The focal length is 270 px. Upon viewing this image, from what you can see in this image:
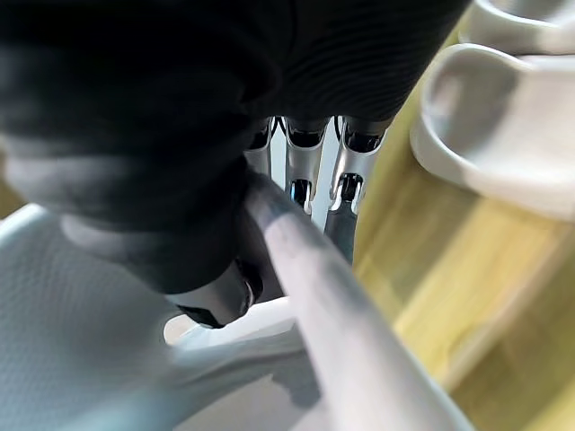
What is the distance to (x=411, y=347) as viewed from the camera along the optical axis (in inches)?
8.60

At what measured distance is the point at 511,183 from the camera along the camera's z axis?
6.13 inches

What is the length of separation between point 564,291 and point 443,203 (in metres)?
0.106

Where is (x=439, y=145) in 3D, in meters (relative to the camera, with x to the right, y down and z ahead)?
(0.113, -0.056, 0.190)

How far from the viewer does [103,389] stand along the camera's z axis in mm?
124

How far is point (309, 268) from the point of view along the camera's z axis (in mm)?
68

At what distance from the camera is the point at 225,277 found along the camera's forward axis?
0.085m

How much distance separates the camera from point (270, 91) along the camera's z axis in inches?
2.25

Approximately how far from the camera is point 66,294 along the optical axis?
101mm

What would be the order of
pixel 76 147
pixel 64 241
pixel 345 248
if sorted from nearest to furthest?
pixel 76 147 → pixel 64 241 → pixel 345 248

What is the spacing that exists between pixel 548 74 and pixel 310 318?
0.196 meters

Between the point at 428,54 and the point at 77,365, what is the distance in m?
0.163

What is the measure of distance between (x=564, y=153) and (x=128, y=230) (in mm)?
200

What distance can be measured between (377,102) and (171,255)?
0.069 meters

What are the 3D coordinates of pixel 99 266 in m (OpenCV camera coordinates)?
(-0.067, 0.015, 0.101)

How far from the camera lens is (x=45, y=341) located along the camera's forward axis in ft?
0.338

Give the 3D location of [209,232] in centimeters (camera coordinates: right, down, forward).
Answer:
(-1.8, 0.2, 6.8)

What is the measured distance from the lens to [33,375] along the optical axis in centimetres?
10.1

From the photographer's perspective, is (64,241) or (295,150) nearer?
(64,241)

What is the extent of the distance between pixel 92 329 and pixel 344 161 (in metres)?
0.131

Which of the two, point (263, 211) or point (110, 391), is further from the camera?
point (110, 391)

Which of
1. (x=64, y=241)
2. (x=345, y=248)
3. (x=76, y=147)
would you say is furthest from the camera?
(x=345, y=248)

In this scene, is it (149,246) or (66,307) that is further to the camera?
(66,307)
